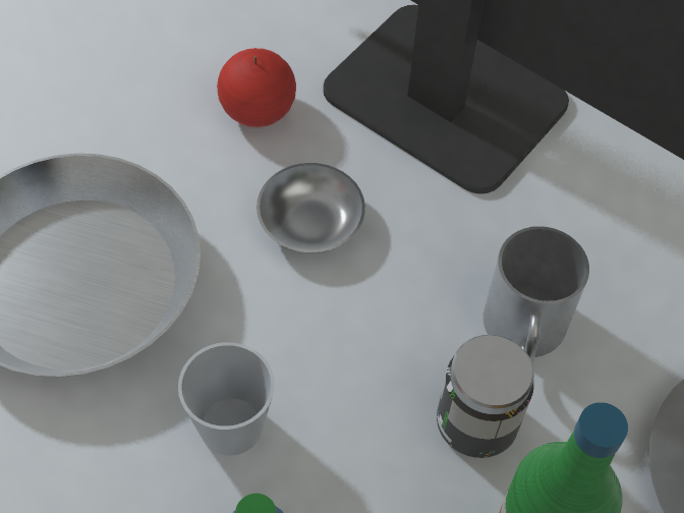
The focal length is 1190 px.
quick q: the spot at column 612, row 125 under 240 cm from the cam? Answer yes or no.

yes

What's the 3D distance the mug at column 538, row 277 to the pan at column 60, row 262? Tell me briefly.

~45.3 cm

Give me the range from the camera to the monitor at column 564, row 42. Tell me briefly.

Close to 108.0 cm.

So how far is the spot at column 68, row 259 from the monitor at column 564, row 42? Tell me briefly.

Approximately 50.4 cm.

